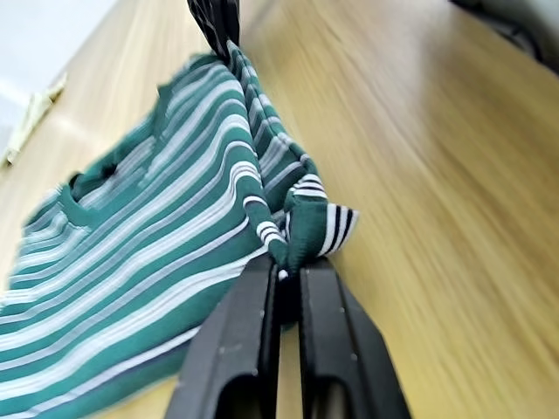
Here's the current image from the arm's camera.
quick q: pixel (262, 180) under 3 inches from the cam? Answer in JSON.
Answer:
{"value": false}
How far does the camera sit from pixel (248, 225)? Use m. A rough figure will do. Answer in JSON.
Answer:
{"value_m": 0.11}
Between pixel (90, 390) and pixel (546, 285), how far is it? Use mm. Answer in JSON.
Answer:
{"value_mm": 182}
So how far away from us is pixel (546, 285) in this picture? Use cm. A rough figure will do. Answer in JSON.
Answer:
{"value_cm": 7}
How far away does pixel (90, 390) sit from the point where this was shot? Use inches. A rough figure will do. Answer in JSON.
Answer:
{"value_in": 5}
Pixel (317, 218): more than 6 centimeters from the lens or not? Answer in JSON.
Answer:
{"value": true}
